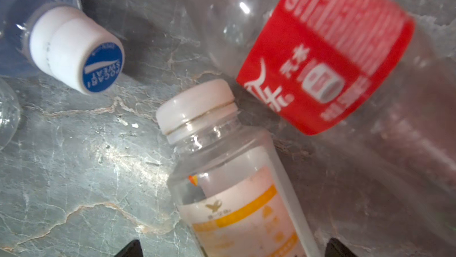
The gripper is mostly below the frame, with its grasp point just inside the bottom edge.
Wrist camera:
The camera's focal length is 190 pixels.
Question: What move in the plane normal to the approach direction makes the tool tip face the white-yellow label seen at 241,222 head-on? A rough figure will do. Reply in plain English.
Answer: Jog 0 in right and 1 in up.

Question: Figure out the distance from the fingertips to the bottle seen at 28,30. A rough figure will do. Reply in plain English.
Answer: roughly 5 in

